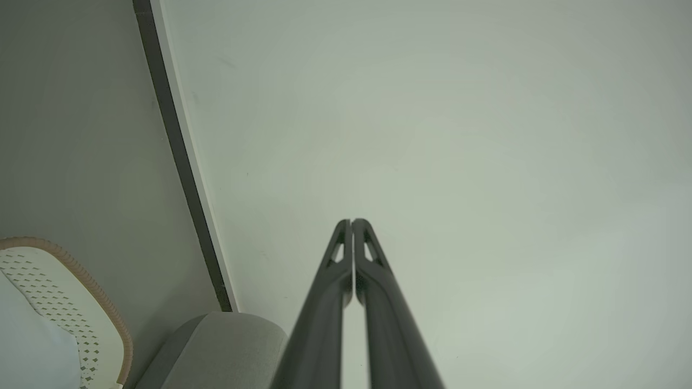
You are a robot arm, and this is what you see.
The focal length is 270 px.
So how far away from us is the spot at pixel (195, 126) in this picture in cm?

68.7

What is the distance between the camera and the spot at pixel (277, 128) in cm?

68.3

Need depth of the spot at pixel (640, 221) from the camera. I need it in cm.

76.0

Need the farther of the spot at pixel (92, 82) and the spot at pixel (451, 221) from the camera.

spot at pixel (451, 221)

